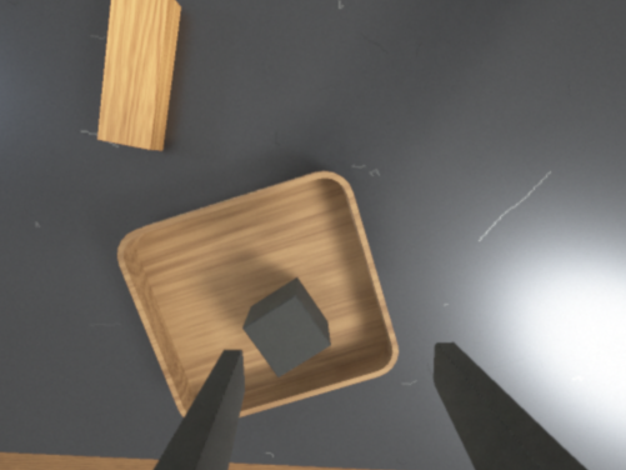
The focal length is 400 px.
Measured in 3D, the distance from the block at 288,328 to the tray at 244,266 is 4 centimeters.
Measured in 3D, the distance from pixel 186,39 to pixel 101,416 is 20 centimeters.
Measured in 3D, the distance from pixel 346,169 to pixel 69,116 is 14 centimeters.
